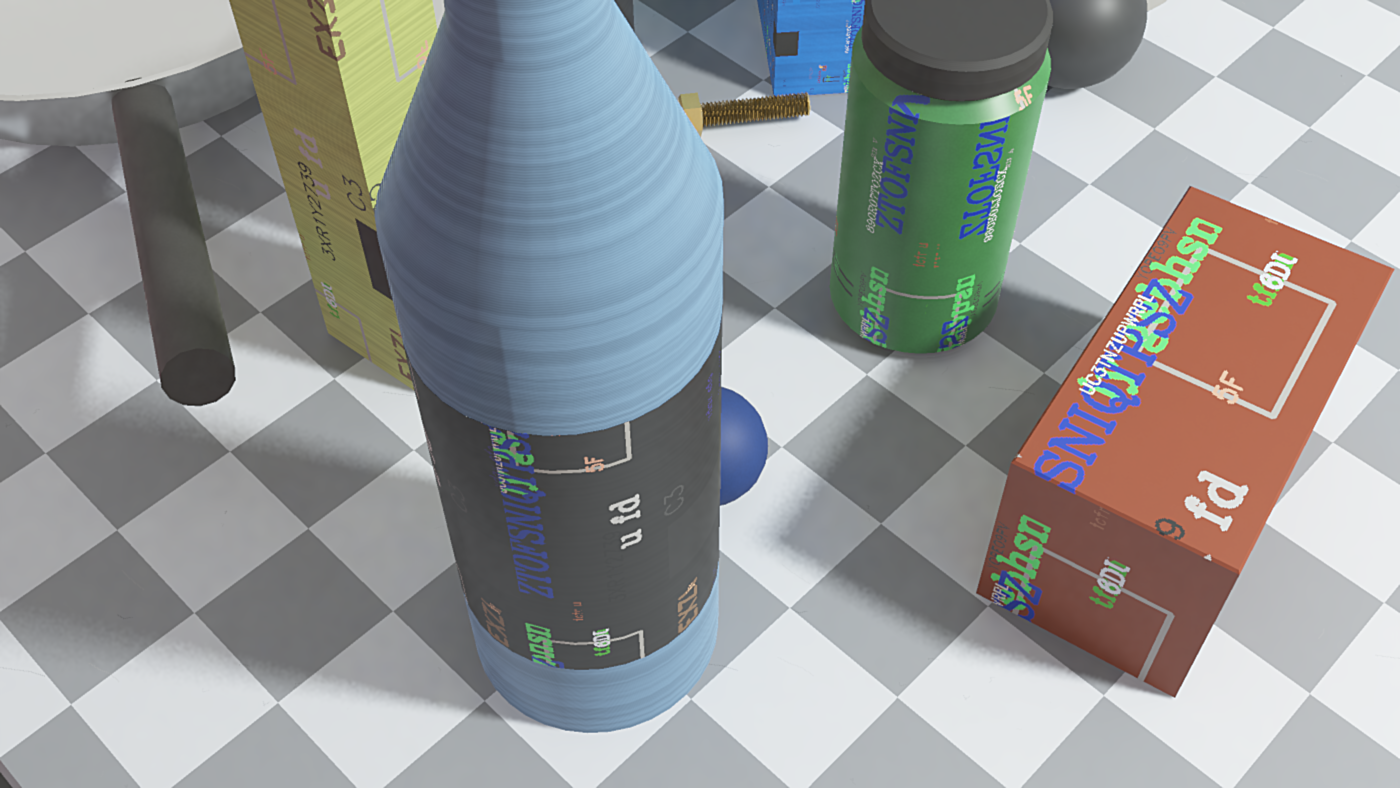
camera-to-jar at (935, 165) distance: 47.3 centimeters
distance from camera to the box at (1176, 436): 43.8 centimeters
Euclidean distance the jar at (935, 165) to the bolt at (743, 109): 15.9 centimeters
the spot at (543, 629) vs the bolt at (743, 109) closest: The spot at (543, 629)
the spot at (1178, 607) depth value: 43.6 centimeters
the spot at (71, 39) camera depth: 65.2 centimeters
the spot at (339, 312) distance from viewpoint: 53.8 centimeters
